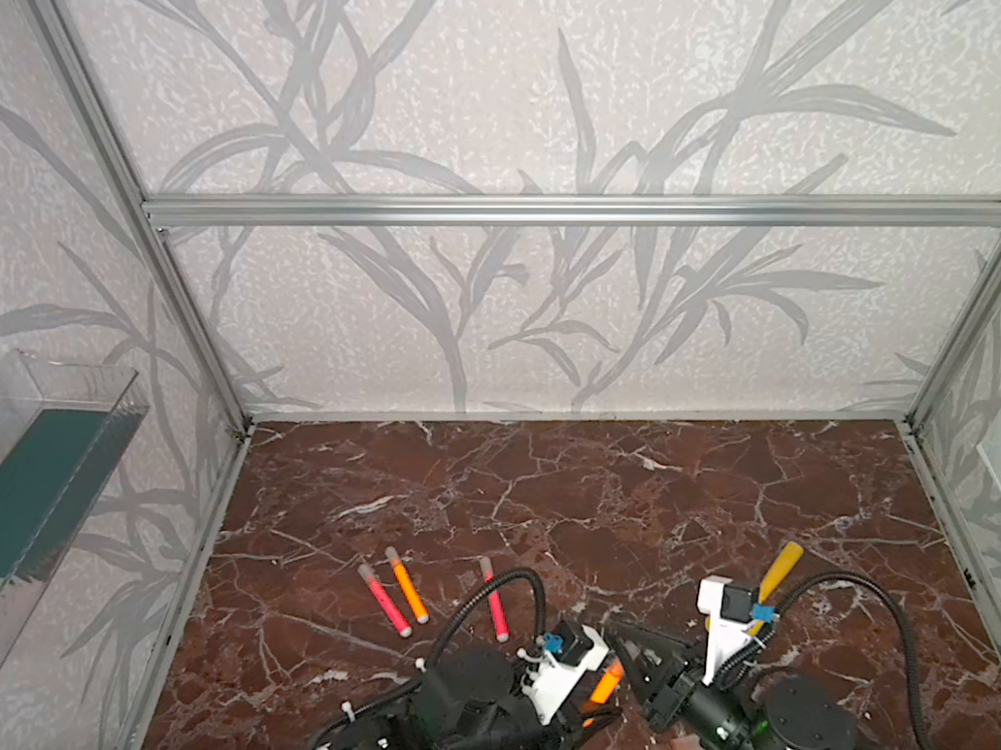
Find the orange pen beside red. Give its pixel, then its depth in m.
(393, 555), 1.050 m
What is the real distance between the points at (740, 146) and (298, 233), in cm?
61.4
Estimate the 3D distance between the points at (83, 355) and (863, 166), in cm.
103.0
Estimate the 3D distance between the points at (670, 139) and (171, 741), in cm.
98.6
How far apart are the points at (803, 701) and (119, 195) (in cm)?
99.3
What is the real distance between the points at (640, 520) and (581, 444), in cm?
18.0
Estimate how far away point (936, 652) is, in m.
0.961
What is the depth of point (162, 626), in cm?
103.9
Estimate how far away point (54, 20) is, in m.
0.774
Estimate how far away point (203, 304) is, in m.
1.088
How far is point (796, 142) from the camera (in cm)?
92.6
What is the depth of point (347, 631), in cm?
97.9
